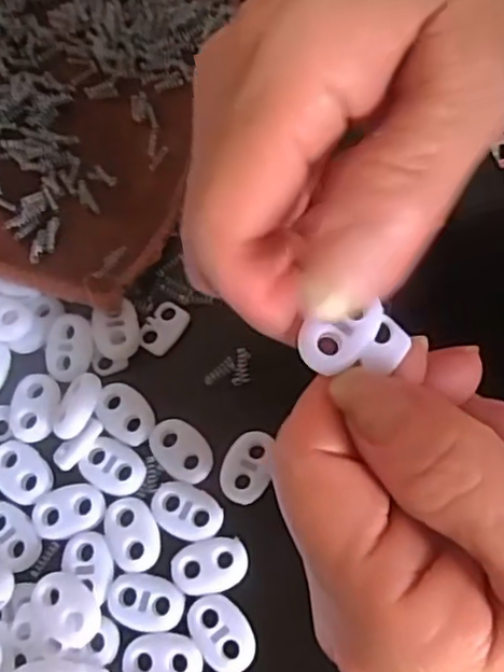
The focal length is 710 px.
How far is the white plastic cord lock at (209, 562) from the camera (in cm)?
20.9
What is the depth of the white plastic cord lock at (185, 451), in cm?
22.2
